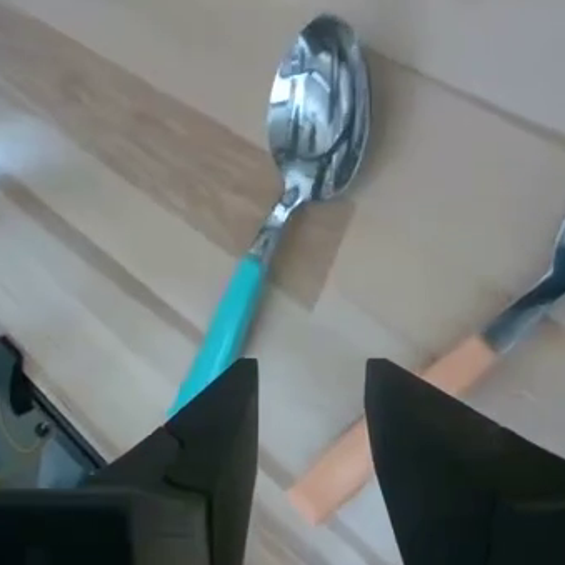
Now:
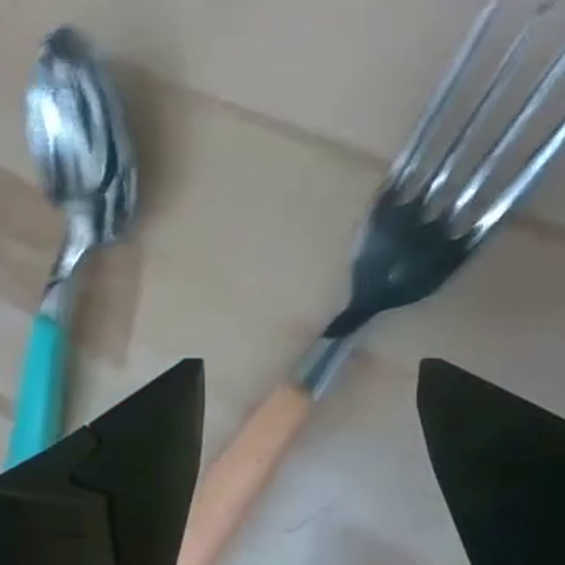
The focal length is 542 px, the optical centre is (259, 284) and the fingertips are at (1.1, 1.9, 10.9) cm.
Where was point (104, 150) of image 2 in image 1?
[342, 121]
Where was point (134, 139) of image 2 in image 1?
[371, 114]
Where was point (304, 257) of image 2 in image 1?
[509, 232]
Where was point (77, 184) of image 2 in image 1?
[308, 147]
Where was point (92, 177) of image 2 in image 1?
[323, 143]
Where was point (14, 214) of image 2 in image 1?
[232, 167]
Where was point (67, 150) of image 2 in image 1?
[307, 117]
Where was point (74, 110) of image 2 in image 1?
[321, 84]
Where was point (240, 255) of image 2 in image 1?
[446, 224]
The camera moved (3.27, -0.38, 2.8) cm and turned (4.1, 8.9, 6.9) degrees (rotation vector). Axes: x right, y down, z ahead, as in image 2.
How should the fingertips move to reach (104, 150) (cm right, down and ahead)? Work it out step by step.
Same point in image 1: (342, 121)
Lens distortion: small
Corrected for the turn = (342, 121) rotated by (-4.1, -8.9, -6.9) degrees = (239, 160)
Disparity in x = 239 - 104 = 135 px
Pixels from centre = 239 - 259 = -20 px
Depth = (focal length * move right - pixels from centre * move ahead) / disparity = (542 * 3.27 - (-20) * 2.8) / 135 = (1772.34 - (-56)) / 135 = 1828.34 / 135 = 13.5 cm
Right of the camera = (x - centre x) * depth / focal length = (104 - 259) * 13.5 / 542 = -3.9 cm
Down from the camera = (y - centre y) * depth / focal length = (150 - 284) * 13.5 / 542 = -3.3 cm
Offset = (right, down, depth) - fingertips = (-3.9, -3.3, 13.5) - (1.1, 1.9, 10.9) = (-5.0, -5.2, 2.6) cm
Would the fingertips close on that exact spot? no
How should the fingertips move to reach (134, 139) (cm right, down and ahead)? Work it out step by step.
Same point in image 1: (371, 114)
Lens distortion: small
Corrected for the turn = (371, 114) rotated by (-4.1, -8.9, -6.9) degrees = (266, 151)
Disparity in x = 266 - 134 = 132 px
Pixels from centre = 266 - 259 = 7 px
Depth = (focal length * move right - pixels from centre * move ahead) / disparity = (542 * 3.27 - 7 * 2.8) / 132 = (1772.34 - 19.6) / 132 = 1752.74 / 132 = 13.3 cm
Right of the camera = (x - centre x) * depth / focal length = (134 - 259) * 13.3 / 542 = -3.1 cm
Down from the camera = (y - centre y) * depth / focal length = (139 - 284) * 13.3 / 542 = -3.6 cm
Offset = (right, down, depth) - fingertips = (-3.1, -3.6, 13.3) - (1.1, 1.9, 10.9) = (-4.2, -5.5, 2.4) cm
Would the fingertips close on that exact spot? no
